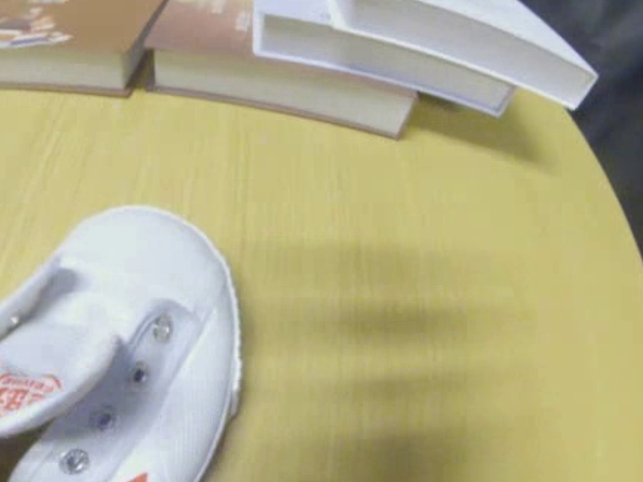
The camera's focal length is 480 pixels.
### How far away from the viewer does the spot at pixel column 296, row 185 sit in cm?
26.4 cm

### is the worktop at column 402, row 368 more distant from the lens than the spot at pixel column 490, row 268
No

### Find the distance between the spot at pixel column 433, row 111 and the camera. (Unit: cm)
34.8 cm

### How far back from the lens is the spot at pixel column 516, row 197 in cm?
31.9 cm

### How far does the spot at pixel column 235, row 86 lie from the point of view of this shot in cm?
29.2 cm

